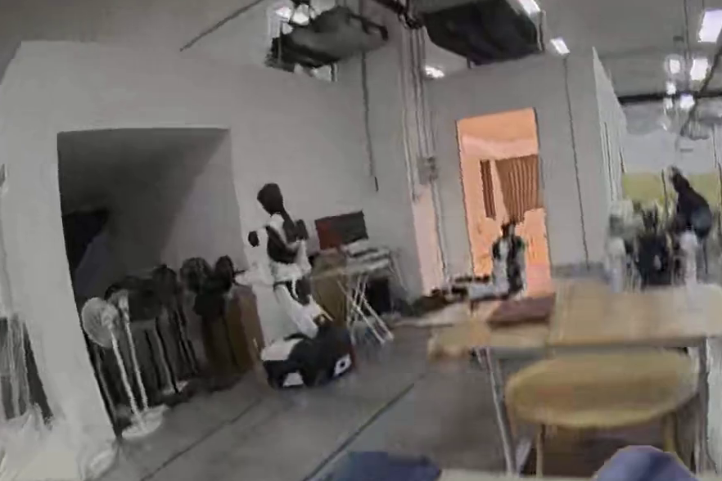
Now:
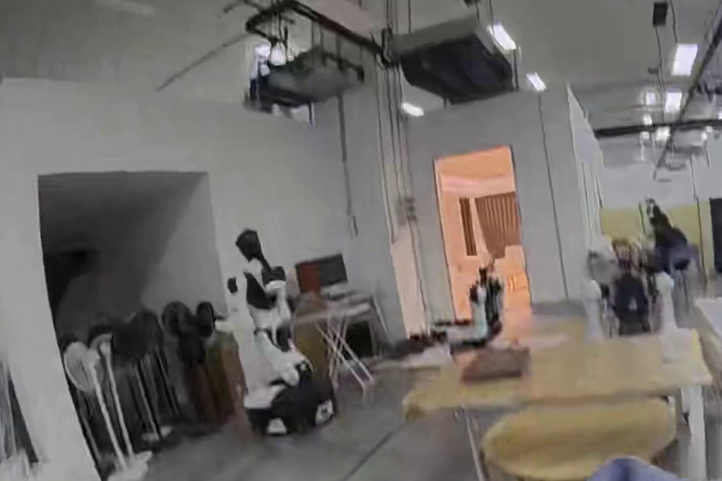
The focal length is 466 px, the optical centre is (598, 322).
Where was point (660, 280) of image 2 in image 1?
[685, 238]
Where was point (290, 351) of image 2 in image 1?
[309, 304]
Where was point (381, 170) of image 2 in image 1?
[403, 129]
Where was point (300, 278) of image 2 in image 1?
[320, 234]
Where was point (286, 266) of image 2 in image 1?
[307, 221]
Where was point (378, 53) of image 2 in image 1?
[402, 13]
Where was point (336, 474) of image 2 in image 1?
[354, 424]
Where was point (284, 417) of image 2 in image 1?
[302, 370]
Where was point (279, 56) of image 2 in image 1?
[302, 16]
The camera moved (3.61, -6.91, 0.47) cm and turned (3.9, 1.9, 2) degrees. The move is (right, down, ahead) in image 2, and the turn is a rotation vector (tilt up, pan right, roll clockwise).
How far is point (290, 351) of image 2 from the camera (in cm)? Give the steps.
Match in image 1: (309, 304)
Lens distortion: too large to triangulate
Depth: about 306.2 cm
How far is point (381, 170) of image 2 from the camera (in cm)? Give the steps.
Match in image 1: (403, 129)
Lens distortion: too large to triangulate
Depth: about 522.9 cm
